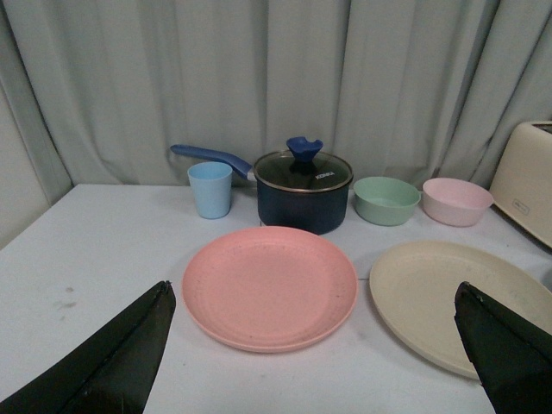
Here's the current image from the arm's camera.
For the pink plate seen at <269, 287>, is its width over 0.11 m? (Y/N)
Y
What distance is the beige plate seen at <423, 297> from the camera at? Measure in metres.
0.444 m
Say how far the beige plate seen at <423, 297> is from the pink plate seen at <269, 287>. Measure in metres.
0.201 m
